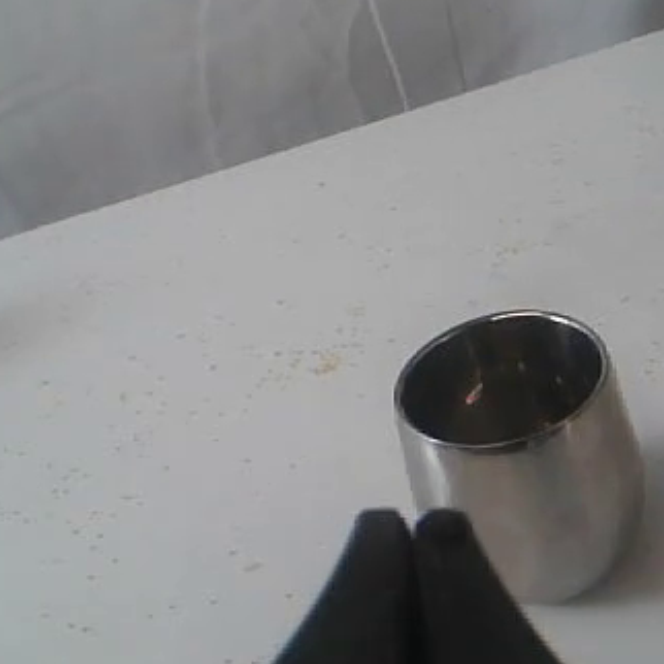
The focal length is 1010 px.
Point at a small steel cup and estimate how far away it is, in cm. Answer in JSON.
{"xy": [522, 448], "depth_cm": 28.6}
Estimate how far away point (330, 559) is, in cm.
36.8
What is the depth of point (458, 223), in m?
0.564
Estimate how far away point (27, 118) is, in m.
0.774
